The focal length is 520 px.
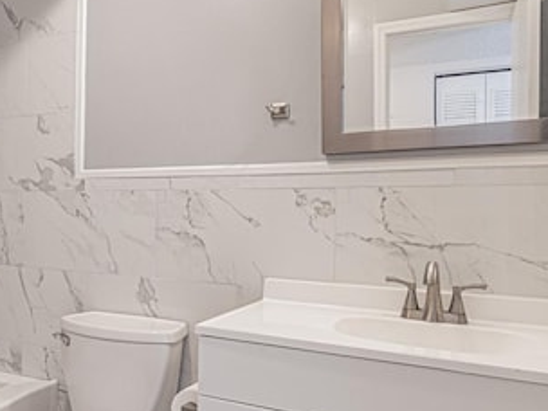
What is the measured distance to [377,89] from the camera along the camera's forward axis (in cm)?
157

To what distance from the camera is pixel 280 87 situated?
168 centimetres

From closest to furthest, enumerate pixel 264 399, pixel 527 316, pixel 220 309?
pixel 264 399 < pixel 527 316 < pixel 220 309

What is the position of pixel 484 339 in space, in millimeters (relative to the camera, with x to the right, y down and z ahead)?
(488, 326, 1350)

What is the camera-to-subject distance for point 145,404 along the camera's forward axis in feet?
5.08

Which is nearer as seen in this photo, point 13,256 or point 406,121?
point 406,121

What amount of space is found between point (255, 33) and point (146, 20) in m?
0.42

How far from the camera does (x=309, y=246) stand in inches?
63.4

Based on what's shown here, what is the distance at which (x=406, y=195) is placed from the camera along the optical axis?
1.54 m

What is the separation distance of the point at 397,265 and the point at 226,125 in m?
0.68

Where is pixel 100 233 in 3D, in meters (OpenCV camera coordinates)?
(-0.64, 0.10, 1.84)

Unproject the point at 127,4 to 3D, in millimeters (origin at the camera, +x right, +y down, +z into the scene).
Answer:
(-536, -722, 1875)

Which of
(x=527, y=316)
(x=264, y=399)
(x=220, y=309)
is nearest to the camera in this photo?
(x=264, y=399)

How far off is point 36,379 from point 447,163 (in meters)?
1.63

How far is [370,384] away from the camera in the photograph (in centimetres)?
108

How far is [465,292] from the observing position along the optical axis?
1483 mm

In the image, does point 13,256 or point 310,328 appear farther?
point 13,256

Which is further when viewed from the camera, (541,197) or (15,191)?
(15,191)

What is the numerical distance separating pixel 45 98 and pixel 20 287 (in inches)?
29.9

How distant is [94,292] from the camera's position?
1834 mm

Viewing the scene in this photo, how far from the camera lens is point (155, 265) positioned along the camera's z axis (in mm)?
1761

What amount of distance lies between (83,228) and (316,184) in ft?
2.87

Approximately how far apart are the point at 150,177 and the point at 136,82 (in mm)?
352
